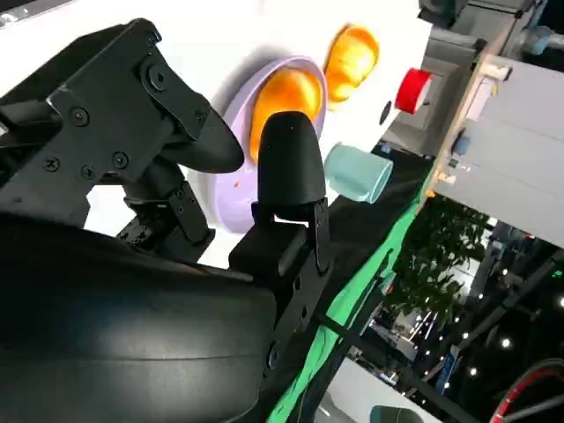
1. Find the distance between the point at 326,60 and the camera. Give it in metres. Round it.
approx. 0.4m
2. How much farther than the point at 365,397 is the point at 486,353 from the camera (metres)? Round it.
approx. 2.7m
3. Need depth of the point at 478,201 from the camera. Give it in metres. Round it.
approx. 2.3m
